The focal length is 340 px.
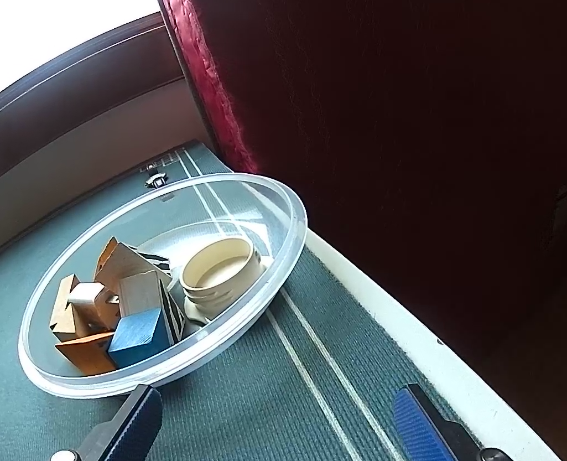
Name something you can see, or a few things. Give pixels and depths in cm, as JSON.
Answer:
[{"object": "red curtain", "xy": [388, 71], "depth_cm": 39.3}, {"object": "bowl", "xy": [27, 348], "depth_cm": 16.8}]

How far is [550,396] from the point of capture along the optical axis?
0.598 m

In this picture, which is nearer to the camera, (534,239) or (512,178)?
(512,178)

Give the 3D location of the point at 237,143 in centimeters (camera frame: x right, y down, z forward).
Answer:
(-5.7, -11.1, 41.5)

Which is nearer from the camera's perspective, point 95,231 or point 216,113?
point 95,231

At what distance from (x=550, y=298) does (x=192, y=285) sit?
113.5cm

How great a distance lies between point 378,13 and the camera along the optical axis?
35.6 centimetres

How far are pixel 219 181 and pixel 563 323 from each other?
1.059 m

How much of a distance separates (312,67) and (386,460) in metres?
0.382

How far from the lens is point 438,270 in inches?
22.53

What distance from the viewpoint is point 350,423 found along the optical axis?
12.6cm

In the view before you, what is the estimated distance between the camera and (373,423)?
123 millimetres

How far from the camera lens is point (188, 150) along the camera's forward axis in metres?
0.552

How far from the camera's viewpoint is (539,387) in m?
0.630

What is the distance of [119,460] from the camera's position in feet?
0.218

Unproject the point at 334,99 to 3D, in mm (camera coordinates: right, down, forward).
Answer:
(60, -160, 388)

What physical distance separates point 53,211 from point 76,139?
14.0cm

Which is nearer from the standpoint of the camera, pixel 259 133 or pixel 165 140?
pixel 259 133
